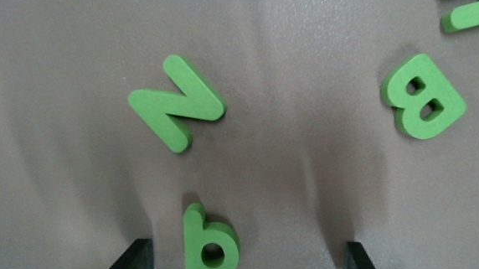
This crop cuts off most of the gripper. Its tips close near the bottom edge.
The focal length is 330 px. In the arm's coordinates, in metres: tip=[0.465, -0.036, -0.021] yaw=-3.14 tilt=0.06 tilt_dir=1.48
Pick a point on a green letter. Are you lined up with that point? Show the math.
Green letter: at (435, 92)
Spot straight below the gripper: (249, 257)
Offset right in the picture ≈ 0.078 m
Offset up in the picture ≈ 0.081 m
Picture right, in the arm's axes = (cos(yaw), sin(yaw)) = (cos(-3.14), sin(-3.14)) = (-1.000, -0.002)
Picture up, in the arm's axes = (-sin(yaw), cos(yaw)) = (0.002, -1.000)
Move = offset right · picture right + offset up · picture up = 0.078 · (-1.000, -0.002) + 0.081 · (0.002, -1.000) = (-0.078, -0.081) m
Target = tip + move = (0.465, -0.036) + (-0.078, -0.081) = (0.387, -0.117) m
Length of the move = √((-0.078)² + (-0.081)²) = 0.112 m
Lined up (within 0.02 m)? 0.112 ≥ 0.02, so no
